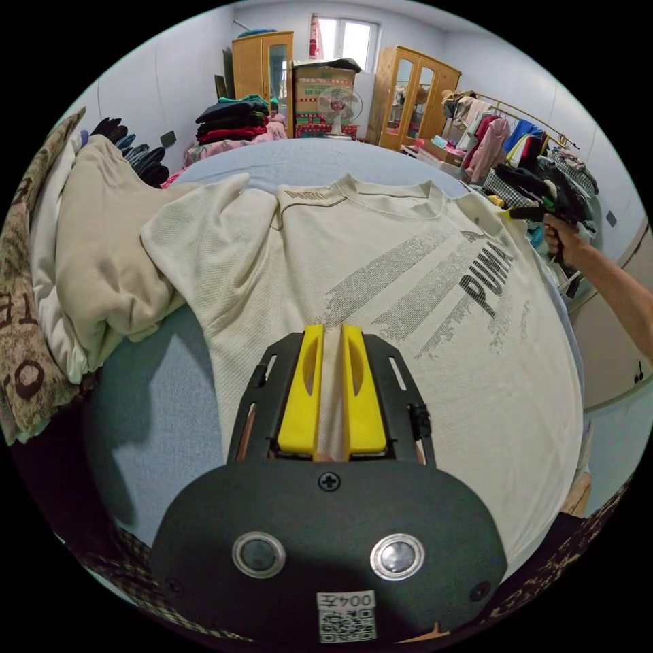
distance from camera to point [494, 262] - 27.5 cm.
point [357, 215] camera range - 28.7 cm.
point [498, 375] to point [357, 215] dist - 32.1 cm.
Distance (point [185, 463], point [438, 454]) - 25.5 cm.
